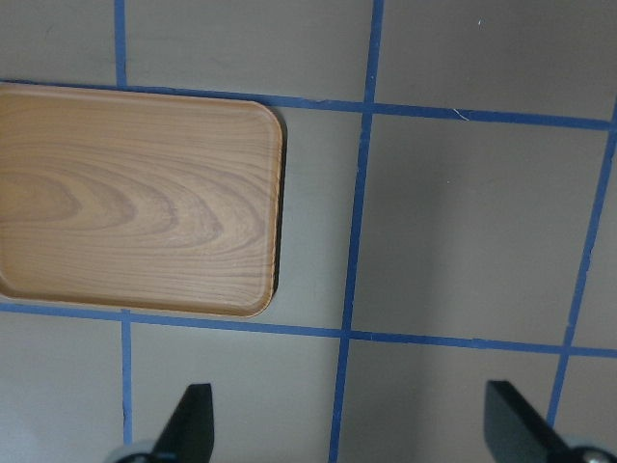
- camera-to-spot at pixel [441, 132] distance: 0.443 m
- camera-to-spot at pixel [395, 195] distance: 0.458 m
- camera-to-spot at pixel [110, 128] distance: 0.449 m
